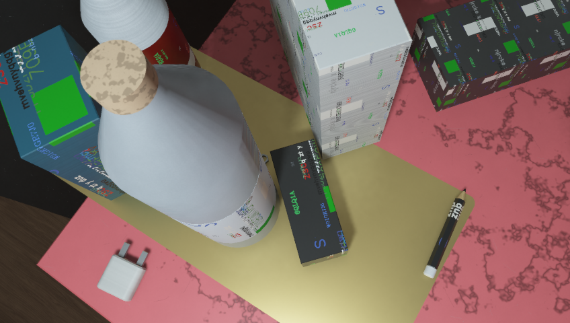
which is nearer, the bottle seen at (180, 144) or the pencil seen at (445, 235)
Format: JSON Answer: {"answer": "bottle"}
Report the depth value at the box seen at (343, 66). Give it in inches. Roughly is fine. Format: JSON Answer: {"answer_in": 13}
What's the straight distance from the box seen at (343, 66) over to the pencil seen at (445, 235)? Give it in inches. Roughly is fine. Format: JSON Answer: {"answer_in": 9}
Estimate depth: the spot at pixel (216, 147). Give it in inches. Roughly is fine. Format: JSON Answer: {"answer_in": 10}
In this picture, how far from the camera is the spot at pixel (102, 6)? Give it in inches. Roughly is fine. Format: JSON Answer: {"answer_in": 15}
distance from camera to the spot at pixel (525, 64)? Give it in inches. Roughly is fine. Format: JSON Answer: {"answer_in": 18}
